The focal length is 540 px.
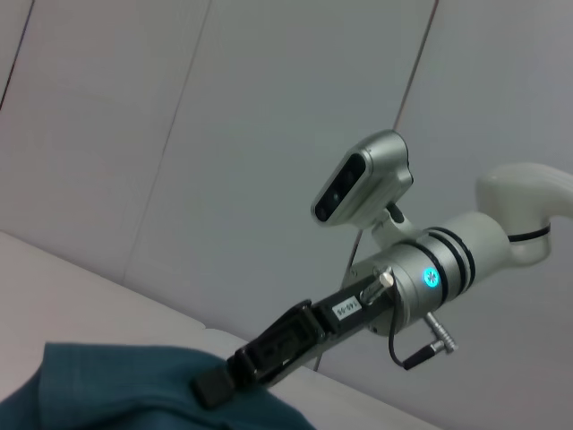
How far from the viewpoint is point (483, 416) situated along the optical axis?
0.775 m

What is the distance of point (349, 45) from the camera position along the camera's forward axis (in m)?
0.889

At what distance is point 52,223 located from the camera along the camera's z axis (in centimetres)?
106.2

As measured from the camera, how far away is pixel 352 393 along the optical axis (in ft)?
2.634

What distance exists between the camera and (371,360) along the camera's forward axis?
2.731ft

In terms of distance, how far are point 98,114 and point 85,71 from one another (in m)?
0.092

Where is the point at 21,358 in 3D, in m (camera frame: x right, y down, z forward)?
(-0.256, 0.138, 0.543)

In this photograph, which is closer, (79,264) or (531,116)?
(531,116)

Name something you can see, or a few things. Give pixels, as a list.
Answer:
- blue shirt (108, 386)

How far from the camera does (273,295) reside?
2.947ft

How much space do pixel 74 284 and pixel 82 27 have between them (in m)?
0.514

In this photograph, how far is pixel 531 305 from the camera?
769 millimetres

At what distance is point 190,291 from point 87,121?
39.2cm

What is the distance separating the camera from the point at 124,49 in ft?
3.403

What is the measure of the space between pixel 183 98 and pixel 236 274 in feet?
1.092

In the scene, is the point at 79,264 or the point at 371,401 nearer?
the point at 371,401

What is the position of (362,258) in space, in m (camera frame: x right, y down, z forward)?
(0.127, 0.062, 0.851)
